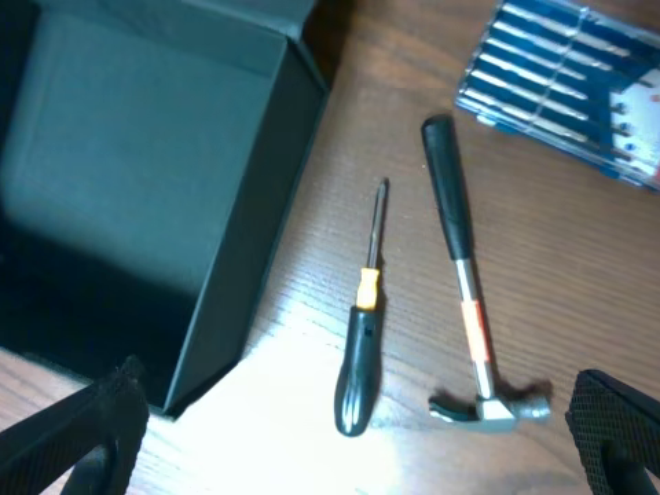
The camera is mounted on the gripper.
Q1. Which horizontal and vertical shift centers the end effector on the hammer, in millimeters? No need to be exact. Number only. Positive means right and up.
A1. (+78, -125)

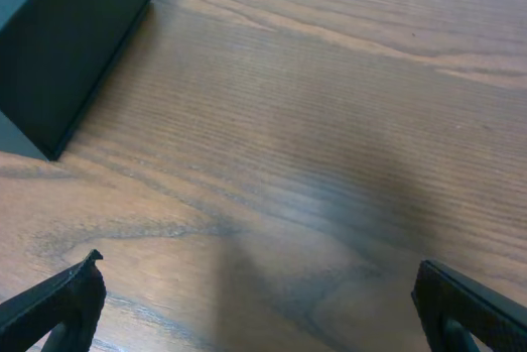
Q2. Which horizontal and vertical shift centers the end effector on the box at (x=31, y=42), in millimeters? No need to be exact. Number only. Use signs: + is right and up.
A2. (-123, +60)

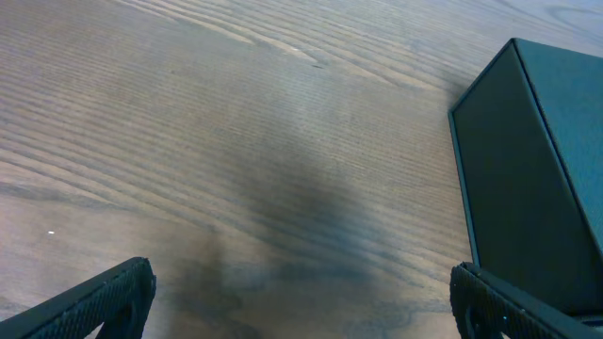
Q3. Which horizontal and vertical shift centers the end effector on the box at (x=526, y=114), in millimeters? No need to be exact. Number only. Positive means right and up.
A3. (+137, +21)

